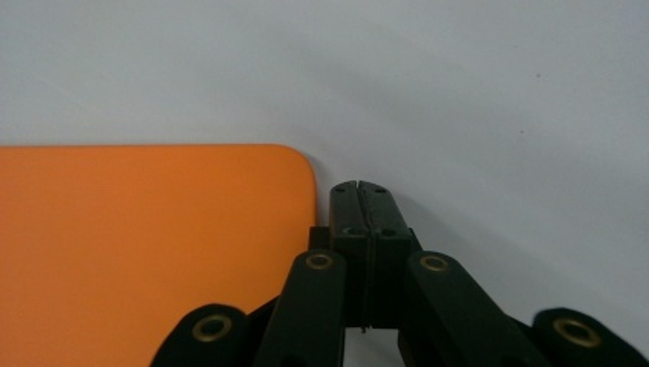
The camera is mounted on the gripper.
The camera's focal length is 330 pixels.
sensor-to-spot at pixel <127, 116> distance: 128 millimetres
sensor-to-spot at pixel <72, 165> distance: 109 millimetres
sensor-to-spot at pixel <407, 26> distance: 143 millimetres
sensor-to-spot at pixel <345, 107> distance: 129 millimetres
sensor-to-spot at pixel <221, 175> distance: 100 millimetres
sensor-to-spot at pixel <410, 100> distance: 130 millimetres
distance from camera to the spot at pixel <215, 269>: 86 millimetres
